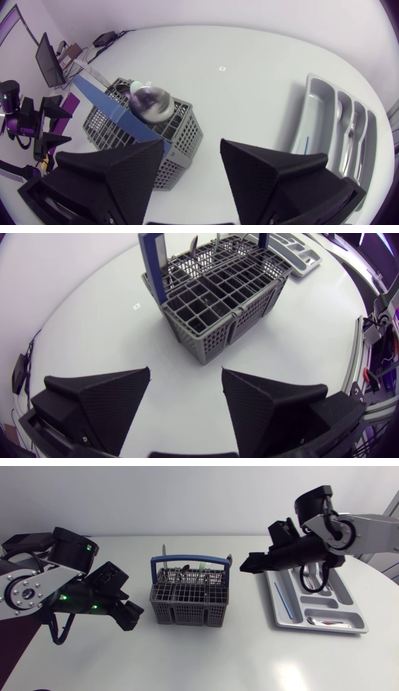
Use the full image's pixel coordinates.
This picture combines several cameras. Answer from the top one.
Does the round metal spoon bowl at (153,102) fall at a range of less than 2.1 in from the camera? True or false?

False

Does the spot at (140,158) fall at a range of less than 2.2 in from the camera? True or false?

False

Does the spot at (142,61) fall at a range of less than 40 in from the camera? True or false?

True

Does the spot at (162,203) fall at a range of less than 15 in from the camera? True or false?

True

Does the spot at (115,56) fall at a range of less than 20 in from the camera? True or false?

False

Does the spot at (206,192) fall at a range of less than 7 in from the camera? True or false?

False

